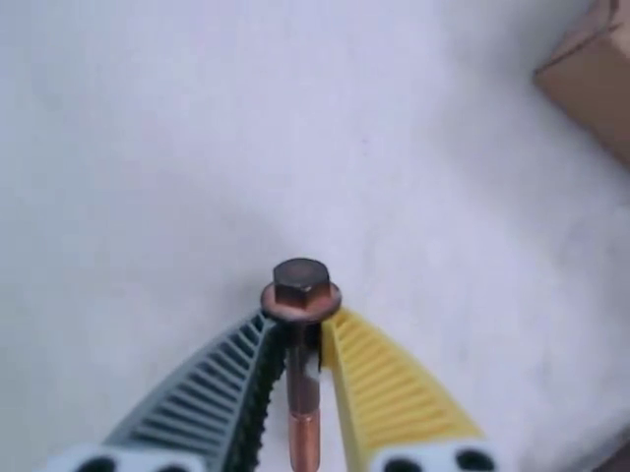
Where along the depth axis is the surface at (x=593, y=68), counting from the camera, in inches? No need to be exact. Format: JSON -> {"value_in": 4}
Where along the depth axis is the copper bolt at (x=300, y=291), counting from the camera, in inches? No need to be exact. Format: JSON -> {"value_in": 4}
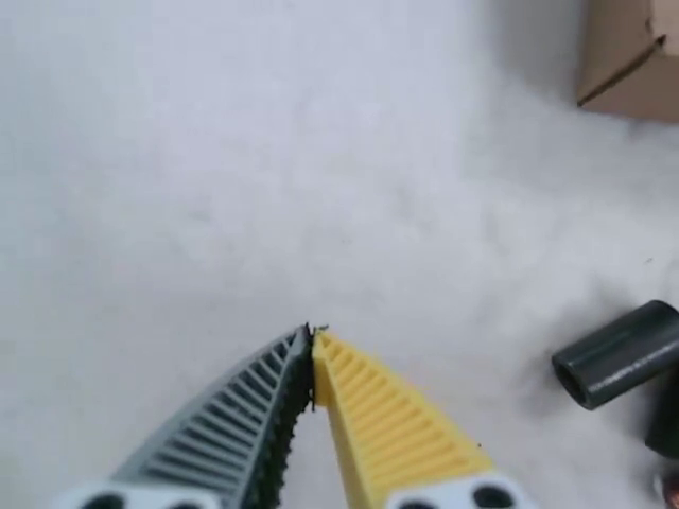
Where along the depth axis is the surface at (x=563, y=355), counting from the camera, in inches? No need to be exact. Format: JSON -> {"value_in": 5}
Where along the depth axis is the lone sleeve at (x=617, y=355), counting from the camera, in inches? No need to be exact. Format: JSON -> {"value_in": 5}
